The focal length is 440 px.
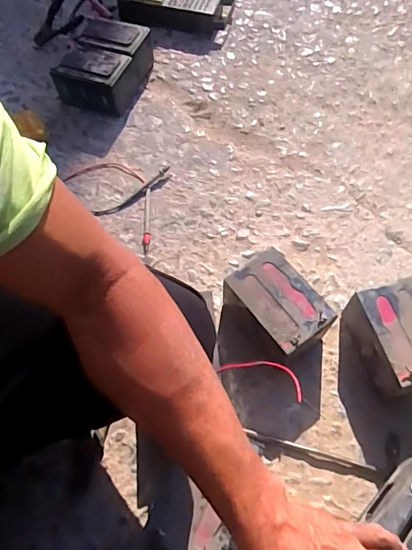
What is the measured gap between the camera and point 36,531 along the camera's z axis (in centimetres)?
61.6

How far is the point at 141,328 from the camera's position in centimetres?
34.3

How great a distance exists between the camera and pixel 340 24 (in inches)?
43.07

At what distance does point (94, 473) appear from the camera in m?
0.655

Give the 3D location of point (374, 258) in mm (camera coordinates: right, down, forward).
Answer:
(310, -32, 803)

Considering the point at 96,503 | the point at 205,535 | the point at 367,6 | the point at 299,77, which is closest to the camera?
the point at 205,535

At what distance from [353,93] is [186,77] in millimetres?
392

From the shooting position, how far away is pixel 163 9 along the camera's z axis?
1027mm

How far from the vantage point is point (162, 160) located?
2.966ft

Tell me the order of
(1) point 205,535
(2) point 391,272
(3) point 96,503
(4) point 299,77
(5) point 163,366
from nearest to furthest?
(5) point 163,366, (1) point 205,535, (3) point 96,503, (2) point 391,272, (4) point 299,77

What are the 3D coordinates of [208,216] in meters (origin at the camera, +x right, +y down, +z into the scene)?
(0.004, -0.114, 0.842)

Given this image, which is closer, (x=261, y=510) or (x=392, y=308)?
(x=261, y=510)

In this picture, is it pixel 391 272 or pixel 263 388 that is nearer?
pixel 263 388

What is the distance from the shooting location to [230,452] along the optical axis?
35.3 centimetres

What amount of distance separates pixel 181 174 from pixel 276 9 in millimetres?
606

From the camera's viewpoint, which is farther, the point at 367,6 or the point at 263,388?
the point at 367,6

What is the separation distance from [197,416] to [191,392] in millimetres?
19

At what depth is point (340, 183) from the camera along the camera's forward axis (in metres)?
0.869

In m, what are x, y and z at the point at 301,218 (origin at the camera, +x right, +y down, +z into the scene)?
(0.185, -0.109, 0.840)

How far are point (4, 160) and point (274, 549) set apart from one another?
33.7 centimetres

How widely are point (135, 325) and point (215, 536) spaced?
330 millimetres

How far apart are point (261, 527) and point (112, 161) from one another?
2.421ft

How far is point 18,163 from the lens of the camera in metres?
0.275
